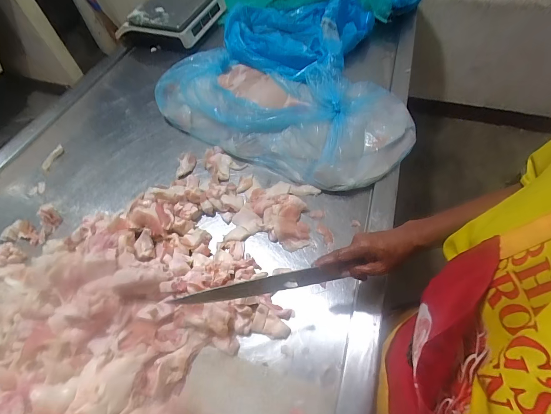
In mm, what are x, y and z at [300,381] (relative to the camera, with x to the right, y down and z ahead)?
(40, 285, 469)

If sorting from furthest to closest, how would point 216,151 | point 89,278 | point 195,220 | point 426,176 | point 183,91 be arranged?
point 426,176 > point 183,91 > point 216,151 > point 195,220 > point 89,278

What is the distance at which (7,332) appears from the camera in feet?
1.616

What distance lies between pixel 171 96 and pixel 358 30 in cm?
65.3

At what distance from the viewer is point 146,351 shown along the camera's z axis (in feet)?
1.596

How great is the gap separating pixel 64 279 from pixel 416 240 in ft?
1.936

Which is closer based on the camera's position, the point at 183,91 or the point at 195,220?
the point at 195,220

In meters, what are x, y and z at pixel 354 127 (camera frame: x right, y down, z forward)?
(0.191, -0.191, 0.691)

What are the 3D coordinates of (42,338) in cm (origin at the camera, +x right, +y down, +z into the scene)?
(-36.9, 20.8, 45.5)

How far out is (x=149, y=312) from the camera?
497mm

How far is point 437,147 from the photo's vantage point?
1.657m

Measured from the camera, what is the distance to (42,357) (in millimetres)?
435

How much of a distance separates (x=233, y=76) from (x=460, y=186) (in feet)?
4.604

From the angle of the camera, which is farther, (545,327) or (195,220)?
(195,220)

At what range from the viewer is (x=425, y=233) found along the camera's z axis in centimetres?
43.6

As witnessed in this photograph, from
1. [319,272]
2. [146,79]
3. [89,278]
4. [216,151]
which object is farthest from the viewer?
[146,79]

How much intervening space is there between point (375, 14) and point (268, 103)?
0.561m

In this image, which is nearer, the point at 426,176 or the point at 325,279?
the point at 325,279

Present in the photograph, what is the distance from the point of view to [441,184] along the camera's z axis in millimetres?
1601

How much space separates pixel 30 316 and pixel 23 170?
0.455 m

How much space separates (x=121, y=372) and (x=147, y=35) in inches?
42.31

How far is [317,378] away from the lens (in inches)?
18.60

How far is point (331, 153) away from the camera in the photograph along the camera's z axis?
2.213 ft
